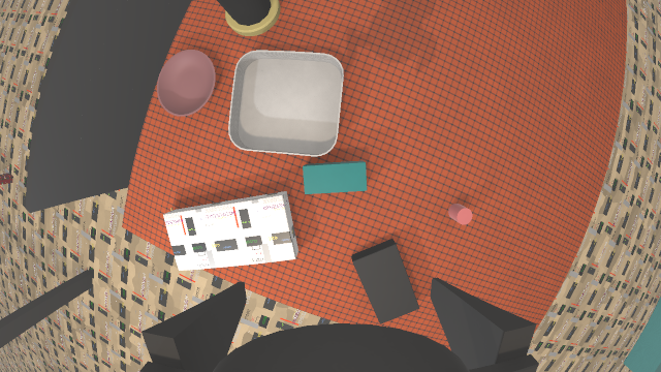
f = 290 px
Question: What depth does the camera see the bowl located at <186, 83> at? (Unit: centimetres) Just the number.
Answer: 43.0

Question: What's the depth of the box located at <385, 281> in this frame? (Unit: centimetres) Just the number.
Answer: 44.3

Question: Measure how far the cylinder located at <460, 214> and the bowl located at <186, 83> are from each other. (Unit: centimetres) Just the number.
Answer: 48.7

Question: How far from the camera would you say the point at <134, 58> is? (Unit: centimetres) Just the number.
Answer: 51.5

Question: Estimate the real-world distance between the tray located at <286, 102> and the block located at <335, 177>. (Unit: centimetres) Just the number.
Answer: 13.9

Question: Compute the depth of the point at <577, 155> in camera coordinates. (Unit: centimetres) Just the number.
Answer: 43.5

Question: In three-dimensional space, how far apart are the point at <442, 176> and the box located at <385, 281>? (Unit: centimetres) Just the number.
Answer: 19.0

